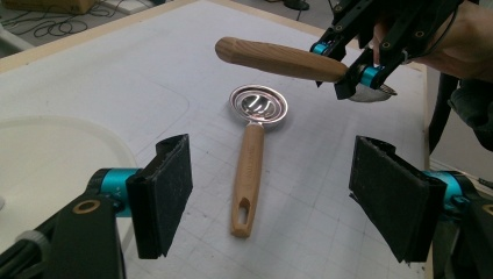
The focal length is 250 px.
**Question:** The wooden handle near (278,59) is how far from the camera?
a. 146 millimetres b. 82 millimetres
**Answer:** a

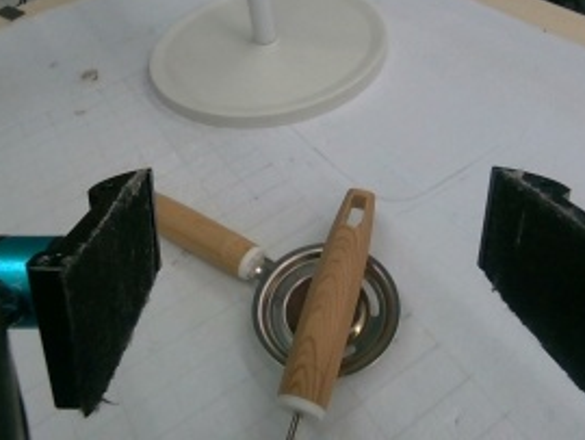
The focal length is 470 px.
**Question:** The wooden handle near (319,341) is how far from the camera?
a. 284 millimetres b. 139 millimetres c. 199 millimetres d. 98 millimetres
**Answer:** c

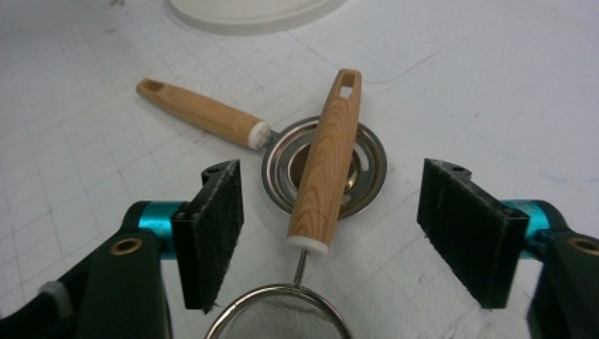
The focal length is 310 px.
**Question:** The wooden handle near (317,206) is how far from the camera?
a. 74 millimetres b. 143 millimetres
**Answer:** b

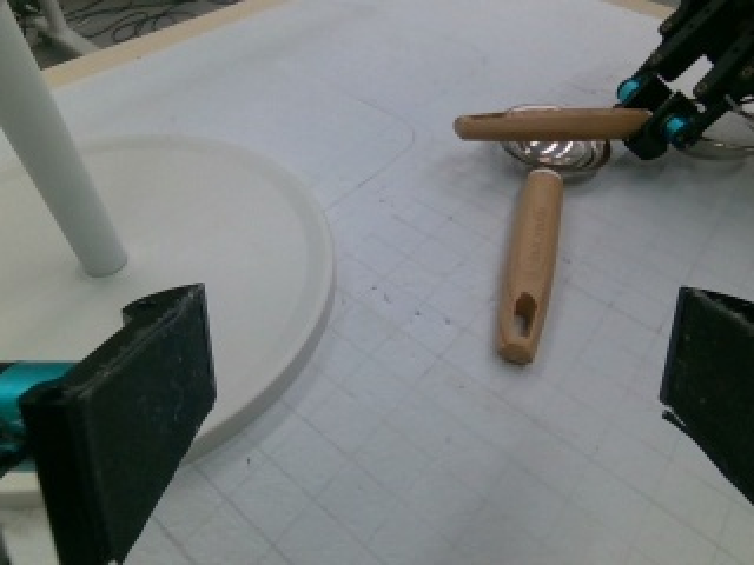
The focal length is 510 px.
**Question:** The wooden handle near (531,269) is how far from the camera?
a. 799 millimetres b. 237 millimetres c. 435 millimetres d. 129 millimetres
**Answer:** b

